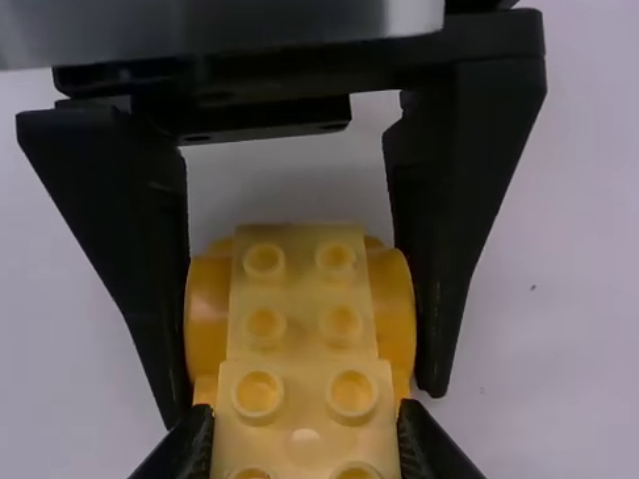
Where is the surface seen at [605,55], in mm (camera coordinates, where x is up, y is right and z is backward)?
(84, 131, -238)

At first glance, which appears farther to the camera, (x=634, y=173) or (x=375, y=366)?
(x=634, y=173)

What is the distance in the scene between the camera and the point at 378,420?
3.62 inches

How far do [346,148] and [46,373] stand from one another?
0.416 feet

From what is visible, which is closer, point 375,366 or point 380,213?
point 375,366

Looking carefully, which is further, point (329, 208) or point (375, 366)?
point (329, 208)

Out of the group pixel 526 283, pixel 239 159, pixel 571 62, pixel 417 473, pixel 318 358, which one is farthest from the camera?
pixel 571 62

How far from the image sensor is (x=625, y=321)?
156mm

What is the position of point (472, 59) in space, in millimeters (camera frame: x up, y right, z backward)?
(34, 29, -99)

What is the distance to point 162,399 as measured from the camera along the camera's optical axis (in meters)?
0.122

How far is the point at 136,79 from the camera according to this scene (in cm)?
9.5

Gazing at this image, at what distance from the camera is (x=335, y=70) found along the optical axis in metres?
0.095

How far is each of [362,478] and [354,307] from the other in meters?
0.033

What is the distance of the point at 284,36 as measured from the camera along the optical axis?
0.055m

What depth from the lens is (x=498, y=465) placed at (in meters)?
0.130

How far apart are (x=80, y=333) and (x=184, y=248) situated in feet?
0.168

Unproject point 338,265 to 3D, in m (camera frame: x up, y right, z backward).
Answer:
(-0.006, 0.004, -0.114)

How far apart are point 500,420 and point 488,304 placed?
3.5 cm

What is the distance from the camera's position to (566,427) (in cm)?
13.6

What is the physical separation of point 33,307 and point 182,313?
0.225 feet

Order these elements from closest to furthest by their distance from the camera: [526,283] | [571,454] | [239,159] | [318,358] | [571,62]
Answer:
1. [318,358]
2. [571,454]
3. [526,283]
4. [239,159]
5. [571,62]

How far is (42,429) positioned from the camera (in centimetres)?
13.2

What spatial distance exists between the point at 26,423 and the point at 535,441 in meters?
0.133
